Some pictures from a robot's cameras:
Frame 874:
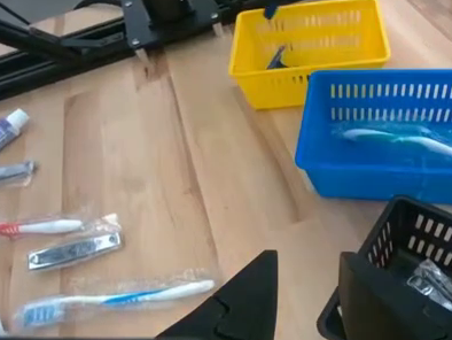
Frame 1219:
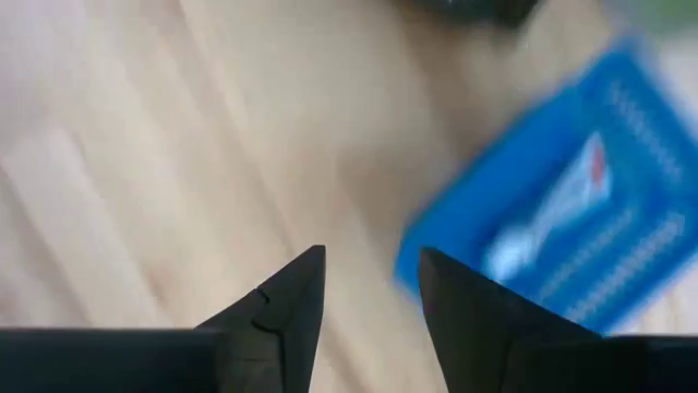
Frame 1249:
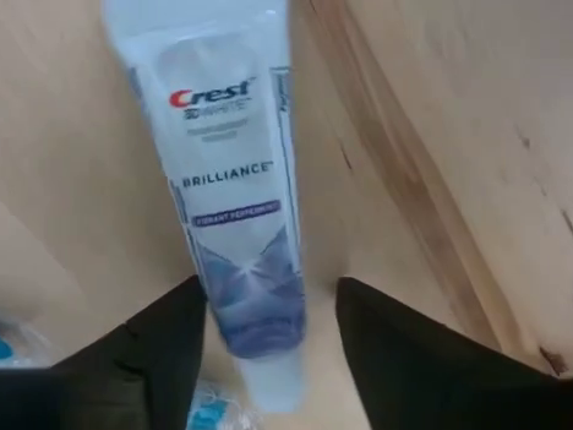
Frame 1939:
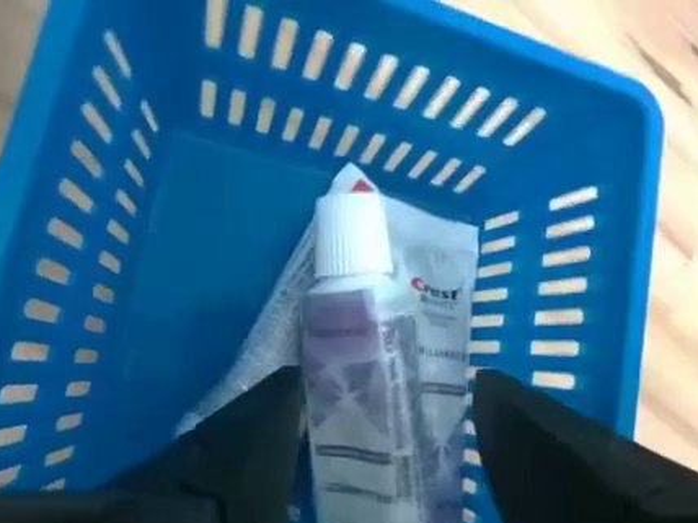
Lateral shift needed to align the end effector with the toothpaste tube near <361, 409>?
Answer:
0.7 centimetres left
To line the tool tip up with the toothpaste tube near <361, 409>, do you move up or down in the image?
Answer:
down
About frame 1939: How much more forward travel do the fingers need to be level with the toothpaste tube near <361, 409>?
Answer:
approx. 0.9 centimetres
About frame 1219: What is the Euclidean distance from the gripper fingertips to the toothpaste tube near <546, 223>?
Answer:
approx. 14.8 centimetres
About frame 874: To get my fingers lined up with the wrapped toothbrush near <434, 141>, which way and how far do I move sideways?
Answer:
10.7 centimetres right
